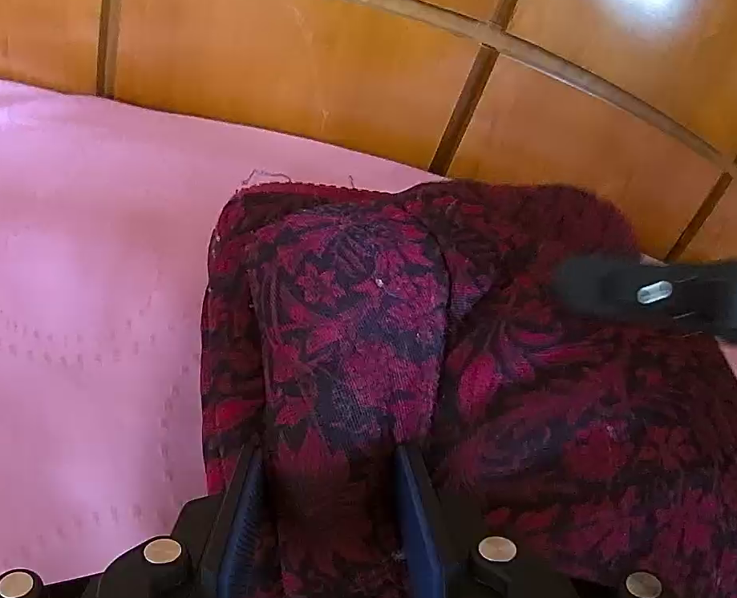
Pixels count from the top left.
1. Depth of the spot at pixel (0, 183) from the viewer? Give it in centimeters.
25.2 centimeters, roughly.
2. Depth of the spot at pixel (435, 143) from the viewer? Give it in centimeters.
51.5 centimeters, roughly.
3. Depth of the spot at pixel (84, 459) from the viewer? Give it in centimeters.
15.6 centimeters, roughly.
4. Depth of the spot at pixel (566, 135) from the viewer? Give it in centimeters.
50.6 centimeters, roughly.
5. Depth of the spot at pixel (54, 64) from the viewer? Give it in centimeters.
42.5 centimeters, roughly.
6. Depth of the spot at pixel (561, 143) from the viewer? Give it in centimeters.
51.4 centimeters, roughly.
